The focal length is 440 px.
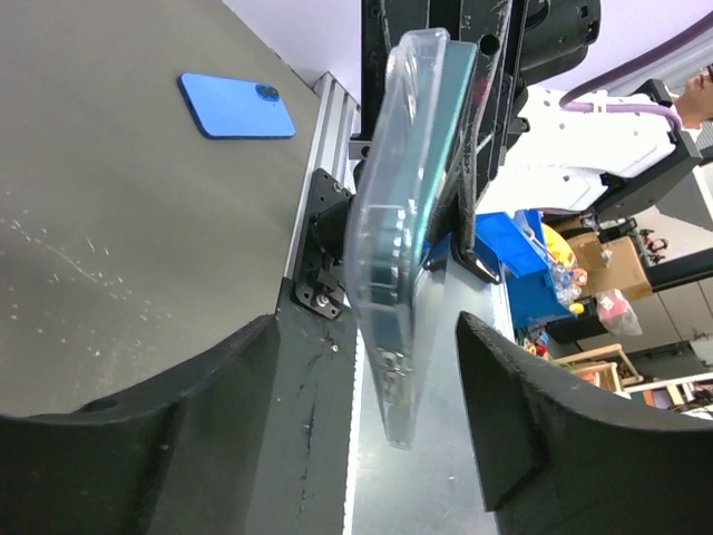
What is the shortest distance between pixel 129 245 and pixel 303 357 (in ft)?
0.617

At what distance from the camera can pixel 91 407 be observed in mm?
74

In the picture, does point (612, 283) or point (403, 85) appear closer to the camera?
point (403, 85)

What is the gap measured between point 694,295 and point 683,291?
0.098 meters

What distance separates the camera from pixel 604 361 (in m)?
3.059

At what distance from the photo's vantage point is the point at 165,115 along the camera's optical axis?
1.329 feet

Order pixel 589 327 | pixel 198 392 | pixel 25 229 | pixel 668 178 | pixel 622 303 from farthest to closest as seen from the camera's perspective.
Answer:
pixel 589 327 > pixel 622 303 > pixel 668 178 > pixel 25 229 > pixel 198 392

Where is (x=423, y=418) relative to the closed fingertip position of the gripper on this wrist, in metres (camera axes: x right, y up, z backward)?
(0.078, -0.173, -0.407)

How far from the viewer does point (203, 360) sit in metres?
0.101

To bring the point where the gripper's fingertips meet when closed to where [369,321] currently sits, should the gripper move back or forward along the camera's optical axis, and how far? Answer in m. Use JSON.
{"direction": "back", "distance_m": 0.066}

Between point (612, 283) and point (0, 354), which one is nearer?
point (0, 354)

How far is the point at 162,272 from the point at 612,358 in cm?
358.9

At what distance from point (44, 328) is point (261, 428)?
8.71 inches

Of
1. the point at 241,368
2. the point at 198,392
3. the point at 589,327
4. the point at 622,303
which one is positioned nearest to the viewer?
the point at 198,392

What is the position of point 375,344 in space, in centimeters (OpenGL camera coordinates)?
(0.3, -1.6, -9.2)

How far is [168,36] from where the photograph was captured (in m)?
0.444

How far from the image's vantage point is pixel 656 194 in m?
0.437

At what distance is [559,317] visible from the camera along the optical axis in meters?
2.768

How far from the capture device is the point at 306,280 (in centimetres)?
46.5

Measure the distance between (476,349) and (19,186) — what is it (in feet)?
1.047

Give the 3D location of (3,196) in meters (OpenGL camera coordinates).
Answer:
(-0.232, 0.046, -0.278)

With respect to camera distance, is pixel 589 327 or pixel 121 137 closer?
pixel 121 137

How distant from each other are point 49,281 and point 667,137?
0.511 meters

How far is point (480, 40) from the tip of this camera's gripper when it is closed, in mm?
119

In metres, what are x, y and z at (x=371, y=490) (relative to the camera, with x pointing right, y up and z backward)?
(0.009, -0.225, -0.437)

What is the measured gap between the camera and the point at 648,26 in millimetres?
650

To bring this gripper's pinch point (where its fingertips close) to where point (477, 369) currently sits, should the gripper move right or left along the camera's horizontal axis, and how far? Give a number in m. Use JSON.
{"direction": "right", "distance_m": 0.030}
